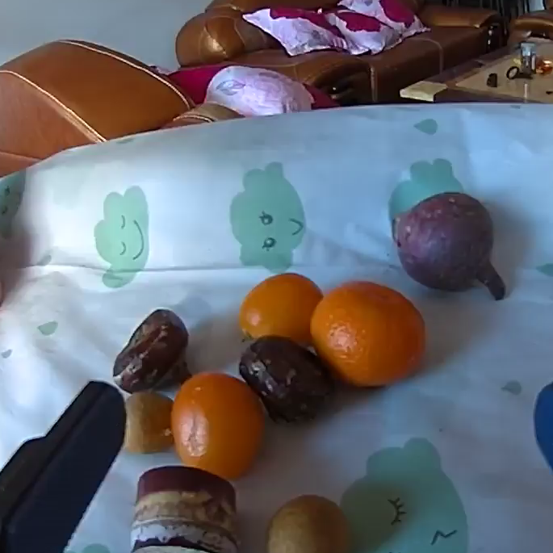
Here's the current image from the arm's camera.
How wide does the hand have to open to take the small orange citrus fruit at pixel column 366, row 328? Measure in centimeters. 4.5 cm, roughly.
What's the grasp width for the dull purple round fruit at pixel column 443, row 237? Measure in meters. About 0.046 m.
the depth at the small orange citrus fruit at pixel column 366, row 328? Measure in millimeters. 186 mm.
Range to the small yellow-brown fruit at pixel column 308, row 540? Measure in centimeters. Roughly 12.8 cm from the viewpoint.
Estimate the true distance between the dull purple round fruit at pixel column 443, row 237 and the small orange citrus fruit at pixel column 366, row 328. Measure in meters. About 0.065 m.
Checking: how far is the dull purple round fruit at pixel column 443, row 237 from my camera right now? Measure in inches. Maybe 8.8 in.
